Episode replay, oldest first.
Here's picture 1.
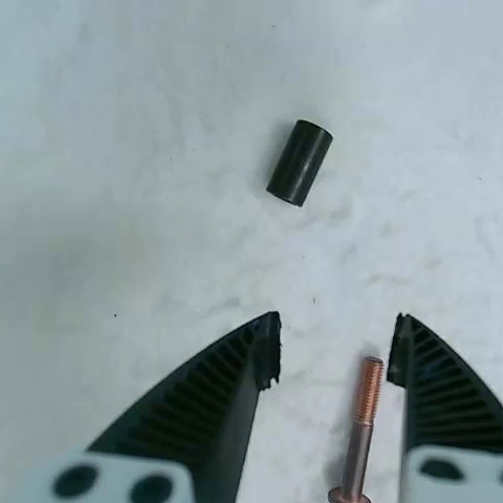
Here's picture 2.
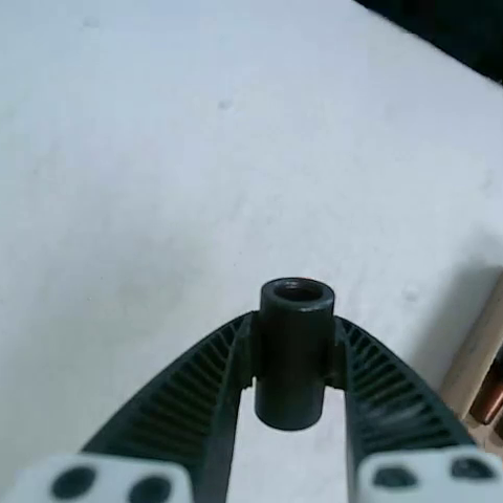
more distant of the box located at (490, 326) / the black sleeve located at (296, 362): the box
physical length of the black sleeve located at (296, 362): 43mm
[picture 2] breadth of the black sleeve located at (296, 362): 20mm
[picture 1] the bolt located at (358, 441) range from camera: 218mm
